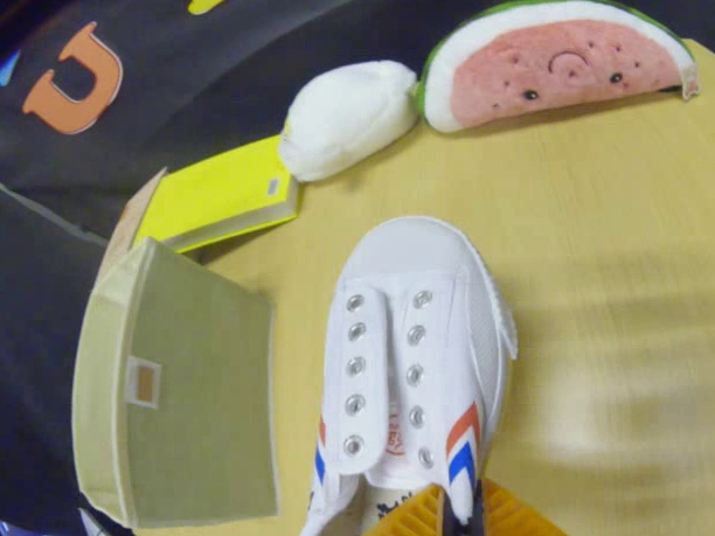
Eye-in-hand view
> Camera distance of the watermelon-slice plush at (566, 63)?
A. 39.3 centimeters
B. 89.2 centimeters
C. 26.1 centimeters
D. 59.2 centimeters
C
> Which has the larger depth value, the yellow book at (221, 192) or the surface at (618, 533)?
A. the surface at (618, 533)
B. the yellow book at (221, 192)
B
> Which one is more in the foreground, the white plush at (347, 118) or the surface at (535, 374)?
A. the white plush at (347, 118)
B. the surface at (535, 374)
B
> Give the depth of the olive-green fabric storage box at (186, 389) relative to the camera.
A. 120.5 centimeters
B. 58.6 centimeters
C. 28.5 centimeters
C
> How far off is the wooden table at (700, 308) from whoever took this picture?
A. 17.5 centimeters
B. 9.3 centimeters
A
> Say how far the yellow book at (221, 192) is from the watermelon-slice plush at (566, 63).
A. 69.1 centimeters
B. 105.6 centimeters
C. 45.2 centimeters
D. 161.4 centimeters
C
